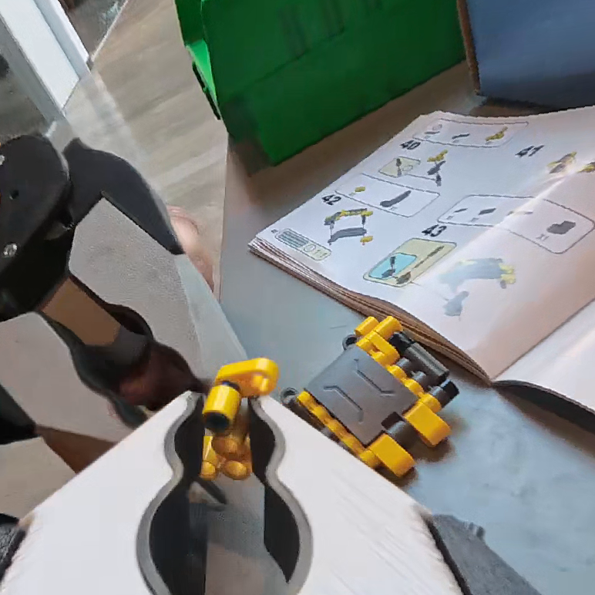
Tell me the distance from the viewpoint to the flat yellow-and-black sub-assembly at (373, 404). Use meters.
0.214 meters
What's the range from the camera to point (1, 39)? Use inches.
167.4 inches
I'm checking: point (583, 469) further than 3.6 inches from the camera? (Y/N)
Y
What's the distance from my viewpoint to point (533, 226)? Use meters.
0.260 meters
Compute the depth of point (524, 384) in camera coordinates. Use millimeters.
208 millimeters
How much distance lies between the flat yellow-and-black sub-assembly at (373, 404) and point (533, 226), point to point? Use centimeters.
9.7 centimeters
